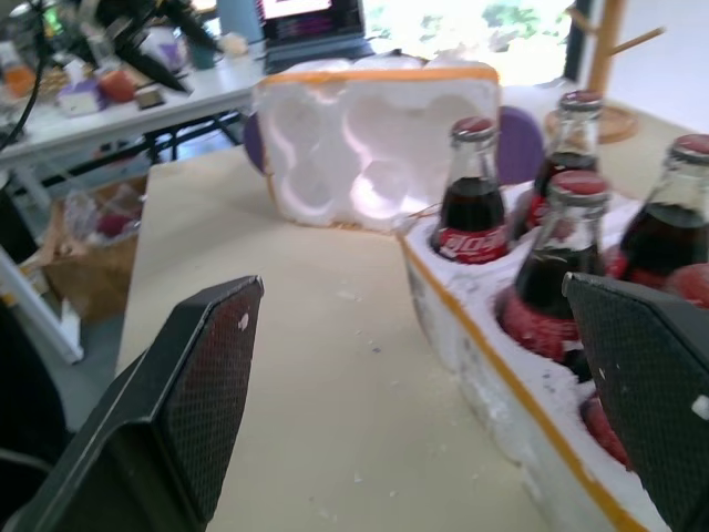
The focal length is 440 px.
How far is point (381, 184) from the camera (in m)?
0.479
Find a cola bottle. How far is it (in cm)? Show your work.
Position in the image: (469, 235)
Edge pixels: (458, 121), (470, 263)
Apparent size = sqrt((470 - 458)^2 + (263 - 121)^2) = 143 px
Real size ≈ 9.8 cm
Distance = focal length * real size / apparent size = 440 * 9.8 / 143 = 30.2 cm
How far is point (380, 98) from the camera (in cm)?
41.8
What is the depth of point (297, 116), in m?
0.456
